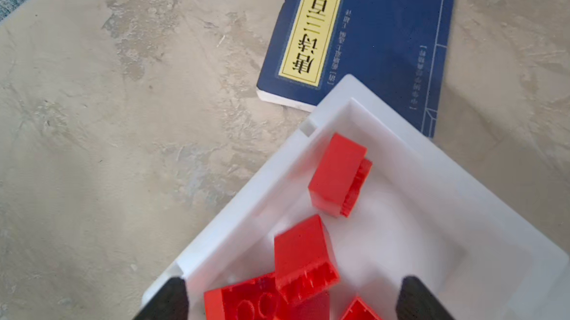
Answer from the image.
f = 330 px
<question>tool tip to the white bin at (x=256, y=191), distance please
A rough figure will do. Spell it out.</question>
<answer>seventy-three millimetres</answer>
